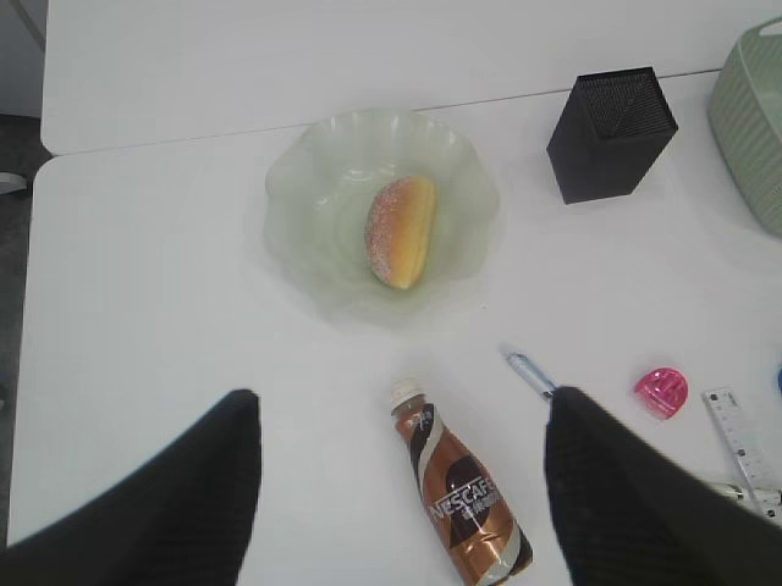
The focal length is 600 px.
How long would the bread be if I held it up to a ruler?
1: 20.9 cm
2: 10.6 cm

2

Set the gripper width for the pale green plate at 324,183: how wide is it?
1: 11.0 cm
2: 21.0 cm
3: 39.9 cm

2

